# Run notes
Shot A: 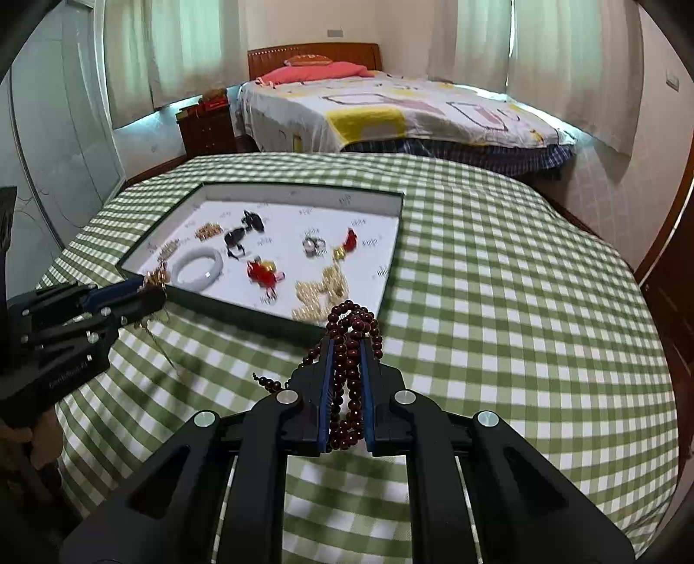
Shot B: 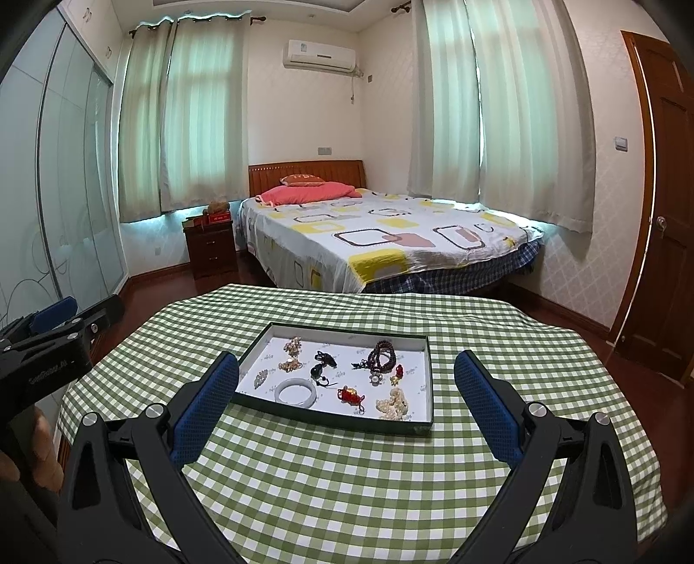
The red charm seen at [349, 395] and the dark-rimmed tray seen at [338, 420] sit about 0.06 metres from each other.
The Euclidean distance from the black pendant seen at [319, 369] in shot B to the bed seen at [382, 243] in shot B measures 0.63 metres.
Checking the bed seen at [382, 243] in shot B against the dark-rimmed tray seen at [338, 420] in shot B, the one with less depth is the dark-rimmed tray.
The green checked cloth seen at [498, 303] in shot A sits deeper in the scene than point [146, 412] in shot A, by 0.08 metres.
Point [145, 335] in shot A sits 0.22 metres from the camera.
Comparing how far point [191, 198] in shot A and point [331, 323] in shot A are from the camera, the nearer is point [331, 323] in shot A.
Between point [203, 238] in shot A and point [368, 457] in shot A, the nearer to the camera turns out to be point [368, 457] in shot A.
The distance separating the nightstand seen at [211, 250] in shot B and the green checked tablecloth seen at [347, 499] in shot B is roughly 2.34 metres.
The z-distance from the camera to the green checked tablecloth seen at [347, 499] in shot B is 0.24 metres.
